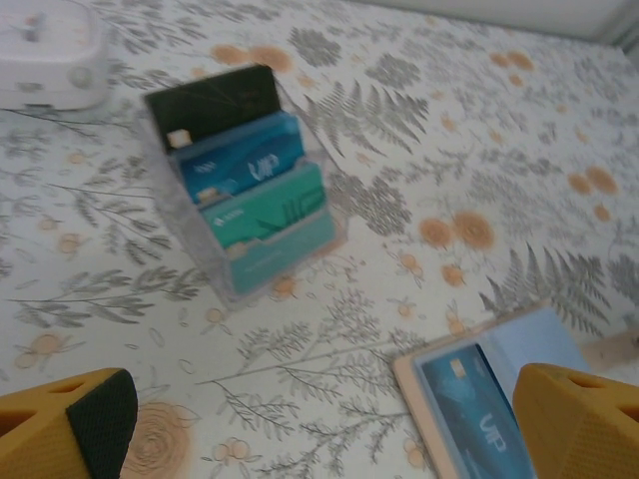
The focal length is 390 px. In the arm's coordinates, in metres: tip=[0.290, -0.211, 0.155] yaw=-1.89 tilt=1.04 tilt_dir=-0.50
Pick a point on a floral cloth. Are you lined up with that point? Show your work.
Floral cloth: pixel (482, 144)
Spot straight below the gripper: (248, 444)
Error right in the image: about 0.221 m
Error up in the image: about 0.285 m
Image right, in the arm's axes = (cos(yaw), sin(yaw)) = (cos(-1.89), sin(-1.89)) = (-0.314, -0.949)
Image up, in the arm's axes = (-sin(yaw), cos(yaw)) = (0.949, -0.314)
Move = error right * image right + error up * image up = 0.221 * (-0.314, -0.949) + 0.285 * (0.949, -0.314) = (0.201, -0.299) m
New position = tip + move = (0.290, -0.211) + (0.201, -0.299) = (0.491, -0.510) m
Distance to move = sqrt(0.201^2 + (-0.299)^2) = 0.360 m
Lined up (within 0.02 m)? 0.360 >= 0.02, so no
